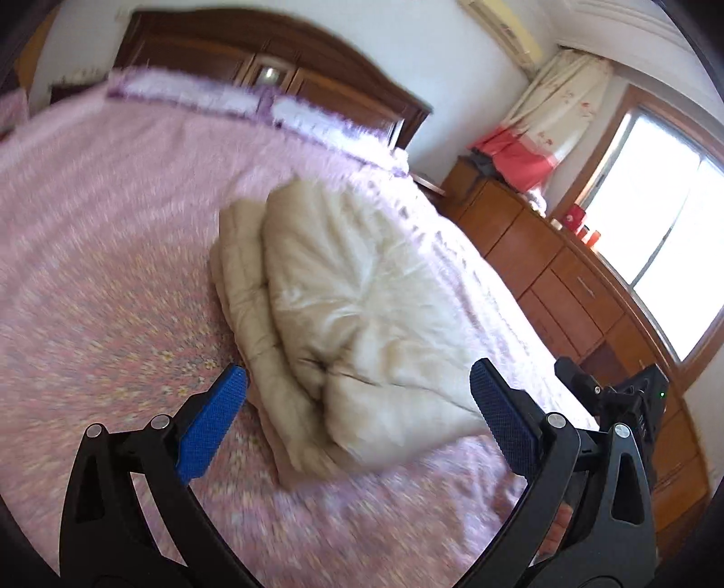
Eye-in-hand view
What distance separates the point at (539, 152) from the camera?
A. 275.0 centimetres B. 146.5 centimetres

B

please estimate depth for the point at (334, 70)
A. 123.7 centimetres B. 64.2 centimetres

A

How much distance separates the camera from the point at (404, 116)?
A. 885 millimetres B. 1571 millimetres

B

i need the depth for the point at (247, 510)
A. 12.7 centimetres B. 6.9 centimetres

A

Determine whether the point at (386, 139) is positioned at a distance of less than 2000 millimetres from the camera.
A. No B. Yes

B

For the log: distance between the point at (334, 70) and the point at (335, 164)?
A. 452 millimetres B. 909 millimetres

B

